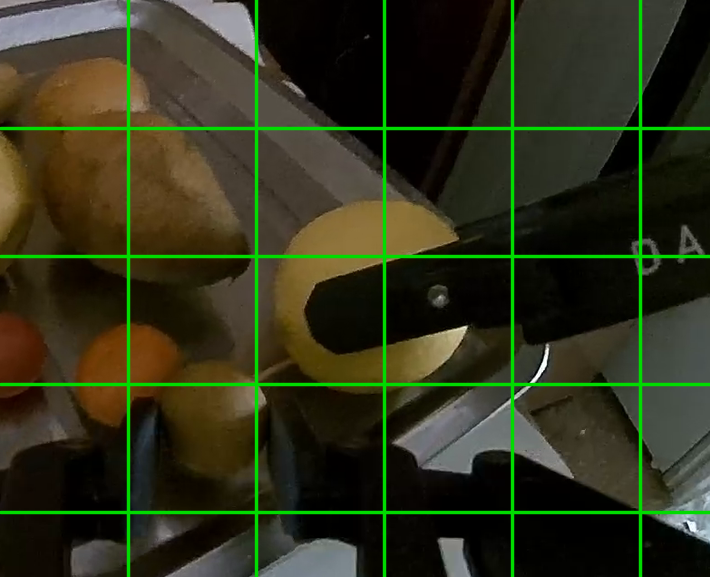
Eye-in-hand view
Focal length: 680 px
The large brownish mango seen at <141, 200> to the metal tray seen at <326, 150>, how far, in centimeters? 11.4
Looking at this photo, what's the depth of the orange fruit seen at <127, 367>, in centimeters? 16.3
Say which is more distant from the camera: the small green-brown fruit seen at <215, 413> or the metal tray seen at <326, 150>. metal tray
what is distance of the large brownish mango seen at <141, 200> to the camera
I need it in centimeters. 18.1
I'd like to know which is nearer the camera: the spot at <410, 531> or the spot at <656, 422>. spot at <410, 531>
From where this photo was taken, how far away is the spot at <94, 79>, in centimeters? 22.6
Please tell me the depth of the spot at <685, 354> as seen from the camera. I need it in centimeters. 96.9
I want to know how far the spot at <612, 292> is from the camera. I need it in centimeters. 10.7
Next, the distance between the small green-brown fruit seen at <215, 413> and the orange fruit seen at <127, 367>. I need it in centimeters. 3.6
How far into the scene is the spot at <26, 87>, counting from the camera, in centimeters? 26.9
